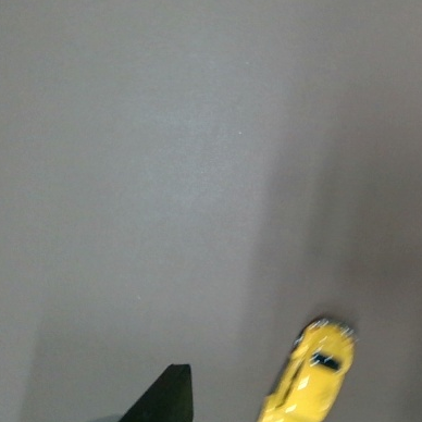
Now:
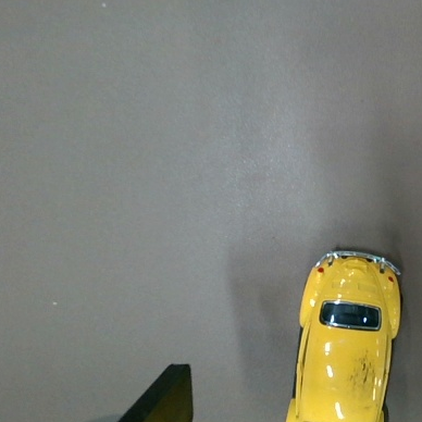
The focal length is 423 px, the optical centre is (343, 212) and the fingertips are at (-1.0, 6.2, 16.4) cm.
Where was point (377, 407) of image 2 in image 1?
[326, 412]
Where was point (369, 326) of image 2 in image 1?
[337, 367]
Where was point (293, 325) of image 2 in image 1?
[286, 346]
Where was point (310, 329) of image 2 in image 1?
[302, 364]
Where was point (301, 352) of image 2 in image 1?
[291, 372]
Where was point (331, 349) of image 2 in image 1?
[309, 379]
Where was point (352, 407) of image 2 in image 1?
[311, 411]
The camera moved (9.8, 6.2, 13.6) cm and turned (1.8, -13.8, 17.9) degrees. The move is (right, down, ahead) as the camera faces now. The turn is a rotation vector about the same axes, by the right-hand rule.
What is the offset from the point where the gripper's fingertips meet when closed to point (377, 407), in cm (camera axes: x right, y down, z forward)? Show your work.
Match in image 1: (326, 412)
Lens distortion: small
With the camera's turn undone = (326, 412) rotated by (-1.8, 13.8, -17.9) degrees = (497, 415)
Disparity in x = 497 - 377 = 120 px
Pixels from centre = 497 - 343 = 154 px
Depth = (focal length · move right - pixels from centre · move ahead) / disparity = (423 · 9.8 - 154 · 13.6) / 120 = (4145.4 - 2094.4) / 120 = 2051 / 120 = 17.1 cm
Right of the camera = (x - centre x) · depth / focal length = (377 - 343) · 17.1 / 423 = 1.4 cm
Down from the camera = (y - centre y) · depth / focal length = (407 - 212) · 17.1 / 423 = 7.9 cm
From the fingertips = (right, down, depth) - fingertips = (1.4, 7.9, 17.1) - (-1.0, 6.2, 16.4) = (2.4, 1.7, 0.7) cm
If I closed now, would that point be between the fingertips? no
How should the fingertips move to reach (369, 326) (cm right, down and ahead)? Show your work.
Match in image 1: (337, 367)
Lens distortion: small
With the camera's turn undone = (337, 367) rotated by (-1.8, 13.8, -17.9) degrees = (493, 366)
Disparity in x = 493 - 369 = 124 px
Pixels from centre = 493 - 343 = 150 px
Depth = (focal length · move right - pixels from centre · move ahead) / disparity = (423 · 9.8 - 150 · 13.6) / 124 = (4145.4 - 2040) / 124 = 2105.4 / 124 = 17.0 cm
Right of the camera = (x - centre x) · depth / focal length = (369 - 343) · 17.0 / 423 = 1.0 cm
Down from the camera = (y - centre y) · depth / focal length = (326 - 212) · 17.0 / 423 = 4.6 cm
From the fingertips = (right, down, depth) - fingertips = (1.0, 4.6, 17.0) - (-1.0, 6.2, 16.4) = (2.0, -1.6, 0.6) cm
If I closed now, would that point be between the fingertips? maybe
